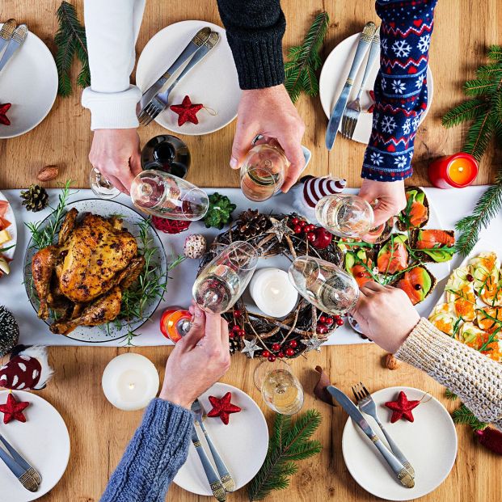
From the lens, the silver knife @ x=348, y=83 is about 4.1 ft away.
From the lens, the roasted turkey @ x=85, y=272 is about 3.8 ft away.
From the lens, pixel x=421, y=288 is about 4.1 ft away.
